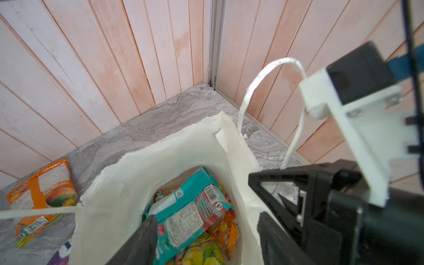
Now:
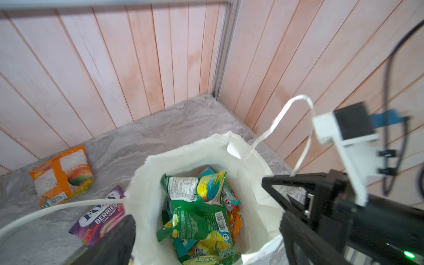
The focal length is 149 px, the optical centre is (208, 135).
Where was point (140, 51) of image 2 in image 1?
[113, 40]
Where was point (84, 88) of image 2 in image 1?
[52, 93]
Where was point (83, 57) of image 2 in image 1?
[40, 55]
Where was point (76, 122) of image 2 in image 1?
[53, 134]
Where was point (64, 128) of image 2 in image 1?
[39, 141]
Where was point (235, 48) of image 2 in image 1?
[230, 23]
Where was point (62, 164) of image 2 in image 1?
[41, 183]
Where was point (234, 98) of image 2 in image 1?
[234, 85]
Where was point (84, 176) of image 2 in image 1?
[66, 195]
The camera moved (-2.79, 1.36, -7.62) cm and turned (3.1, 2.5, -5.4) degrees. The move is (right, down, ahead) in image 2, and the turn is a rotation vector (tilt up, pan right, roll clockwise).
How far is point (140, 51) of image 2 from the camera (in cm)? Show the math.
Same point in image 1: (113, 40)
Lens distortion: small, but non-square pixels can throw off triangulation
Depth ≈ 44.5 cm
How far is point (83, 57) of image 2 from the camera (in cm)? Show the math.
Same point in image 1: (40, 55)
Lens distortion: small, but non-square pixels can throw off triangulation
Depth ≈ 37.2 cm
